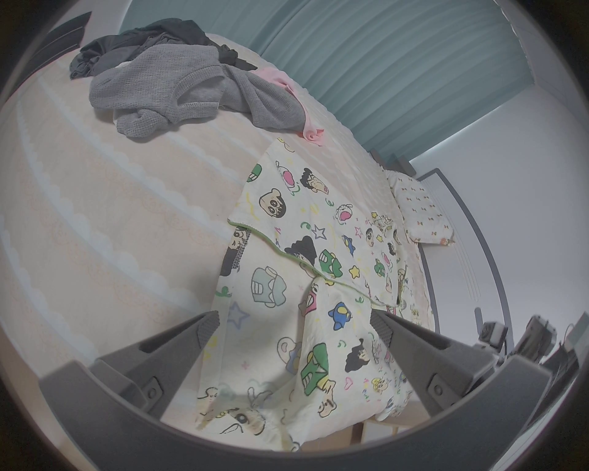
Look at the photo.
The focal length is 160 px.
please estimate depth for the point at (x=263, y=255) Estimated at 6.9 in.
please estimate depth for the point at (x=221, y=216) Estimated at 6.4 in.
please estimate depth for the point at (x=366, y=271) Estimated at 12.1 in.
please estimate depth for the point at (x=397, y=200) Estimated at 37.0 in.
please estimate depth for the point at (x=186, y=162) Estimated at 6.2 in.
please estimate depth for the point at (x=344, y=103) Estimated at 40.9 in.
